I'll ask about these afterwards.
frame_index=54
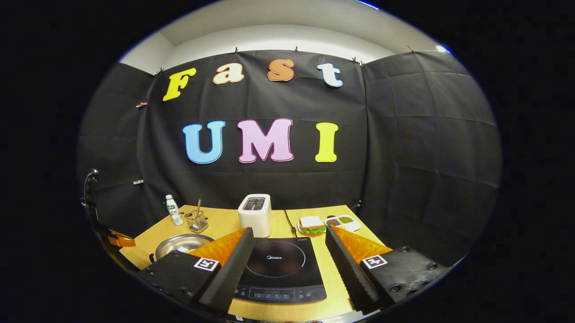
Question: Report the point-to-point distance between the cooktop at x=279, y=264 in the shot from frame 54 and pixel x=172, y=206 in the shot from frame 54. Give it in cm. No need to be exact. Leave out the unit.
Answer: 64

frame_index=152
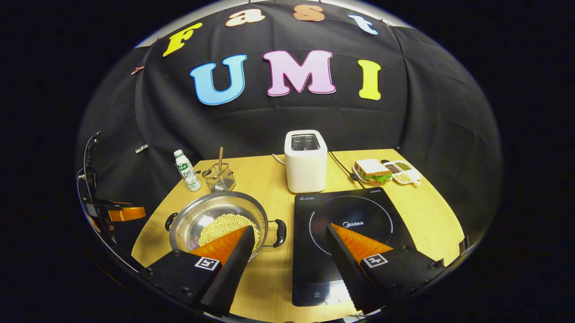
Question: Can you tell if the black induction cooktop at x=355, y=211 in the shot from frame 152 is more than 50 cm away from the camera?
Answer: no

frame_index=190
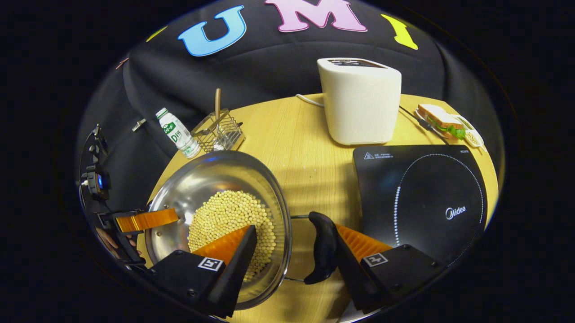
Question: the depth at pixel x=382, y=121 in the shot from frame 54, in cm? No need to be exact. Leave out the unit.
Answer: 85

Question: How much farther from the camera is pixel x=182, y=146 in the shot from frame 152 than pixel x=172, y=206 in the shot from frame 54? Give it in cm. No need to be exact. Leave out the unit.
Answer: 20

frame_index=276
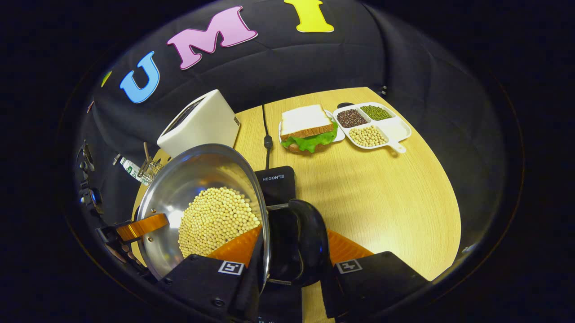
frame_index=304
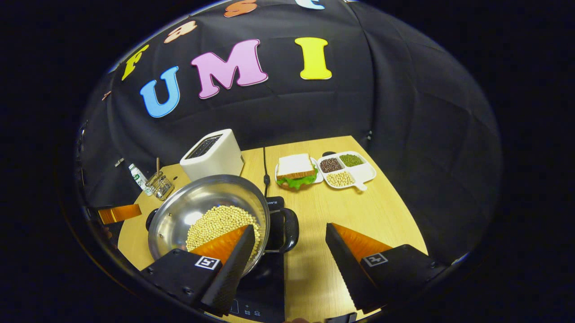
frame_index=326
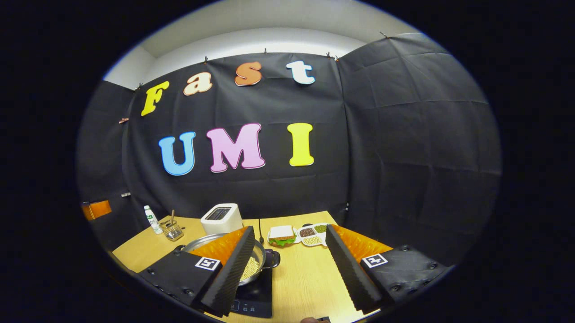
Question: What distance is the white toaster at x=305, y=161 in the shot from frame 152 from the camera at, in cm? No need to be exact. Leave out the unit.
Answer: 41

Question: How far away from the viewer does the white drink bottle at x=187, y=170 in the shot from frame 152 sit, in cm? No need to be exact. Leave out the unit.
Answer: 49

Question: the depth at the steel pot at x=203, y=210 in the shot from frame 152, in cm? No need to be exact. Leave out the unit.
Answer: 36

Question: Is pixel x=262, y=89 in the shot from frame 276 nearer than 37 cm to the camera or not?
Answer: no

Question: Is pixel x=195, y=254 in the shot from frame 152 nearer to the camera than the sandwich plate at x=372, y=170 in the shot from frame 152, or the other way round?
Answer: pixel x=195, y=254 in the shot from frame 152

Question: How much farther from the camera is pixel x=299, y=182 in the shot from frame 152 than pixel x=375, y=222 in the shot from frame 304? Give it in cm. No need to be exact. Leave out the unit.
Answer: 20

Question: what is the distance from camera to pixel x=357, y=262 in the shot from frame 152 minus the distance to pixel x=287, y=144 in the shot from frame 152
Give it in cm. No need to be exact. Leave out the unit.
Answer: -41

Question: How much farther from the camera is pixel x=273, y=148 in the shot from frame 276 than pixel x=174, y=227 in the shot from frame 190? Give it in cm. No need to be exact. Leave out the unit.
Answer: 15

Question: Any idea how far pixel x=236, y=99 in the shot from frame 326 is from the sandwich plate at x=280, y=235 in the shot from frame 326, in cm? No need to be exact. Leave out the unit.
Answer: 93

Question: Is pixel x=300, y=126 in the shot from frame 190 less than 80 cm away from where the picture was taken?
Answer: yes

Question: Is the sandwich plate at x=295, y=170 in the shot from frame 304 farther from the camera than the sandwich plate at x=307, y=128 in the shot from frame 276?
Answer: yes

